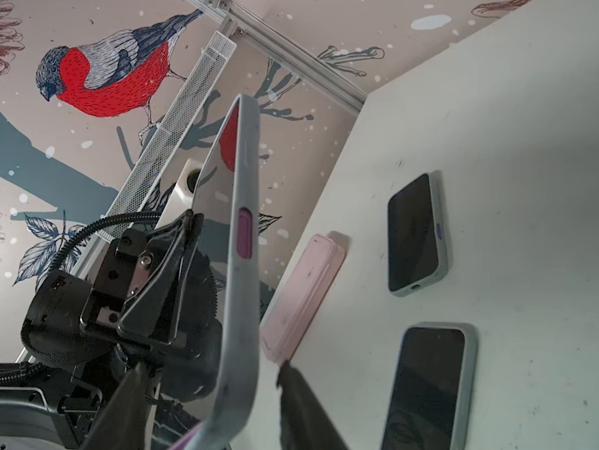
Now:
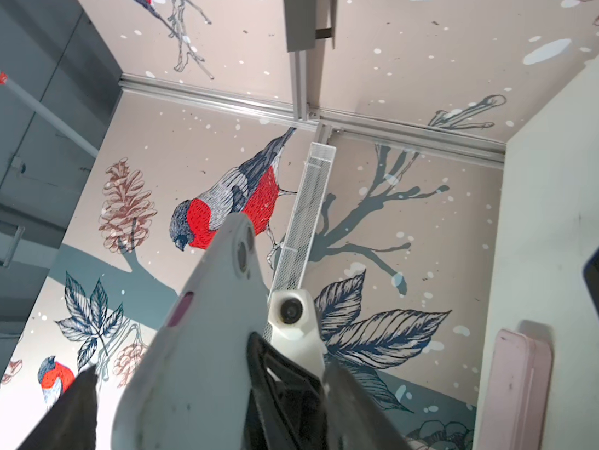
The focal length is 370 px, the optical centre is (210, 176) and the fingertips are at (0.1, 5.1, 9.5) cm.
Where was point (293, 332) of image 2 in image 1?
[189, 200]
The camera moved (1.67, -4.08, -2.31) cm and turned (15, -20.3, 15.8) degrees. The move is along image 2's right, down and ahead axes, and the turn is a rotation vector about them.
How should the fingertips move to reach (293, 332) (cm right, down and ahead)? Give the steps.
Same point in image 1: (189, 200)
Lens distortion: small, but non-square pixels can throw off triangulation
Depth by eye: about 29.8 cm
Right of the camera: about 6.7 cm
Down from the camera: about 11.7 cm
From the fingertips = (right, down, depth) - fingertips = (6.7, 11.7, 29.8) - (0.1, 5.1, 9.5) = (6.6, 6.6, 20.3) cm
Between the fingers? no
